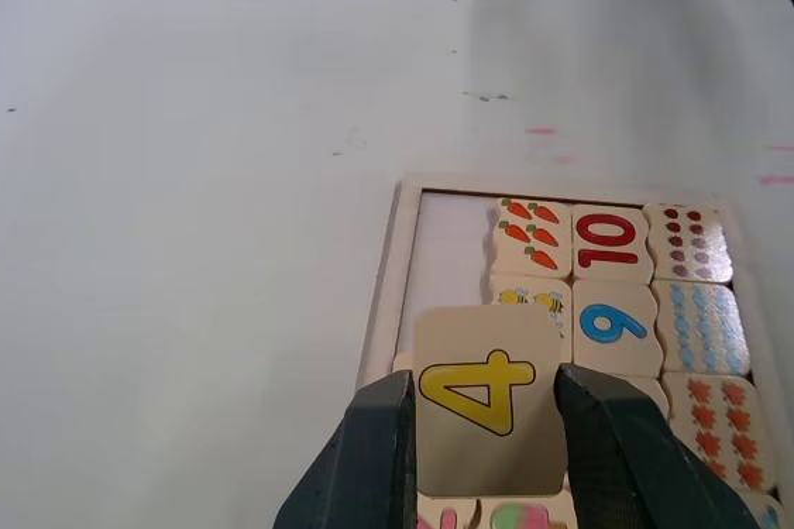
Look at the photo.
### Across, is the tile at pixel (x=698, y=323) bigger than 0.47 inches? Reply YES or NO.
YES

